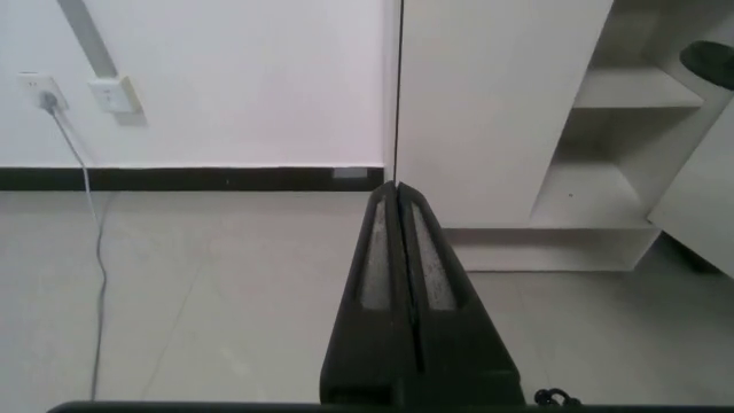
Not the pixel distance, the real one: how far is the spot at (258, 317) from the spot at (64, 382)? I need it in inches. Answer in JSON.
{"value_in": 11.6}
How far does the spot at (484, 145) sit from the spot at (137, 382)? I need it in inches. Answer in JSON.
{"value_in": 24.1}
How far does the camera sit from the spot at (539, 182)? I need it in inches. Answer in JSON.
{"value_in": 21.2}
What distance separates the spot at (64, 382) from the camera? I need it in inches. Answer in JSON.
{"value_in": 22.2}
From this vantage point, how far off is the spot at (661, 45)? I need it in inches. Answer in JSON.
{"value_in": 22.8}
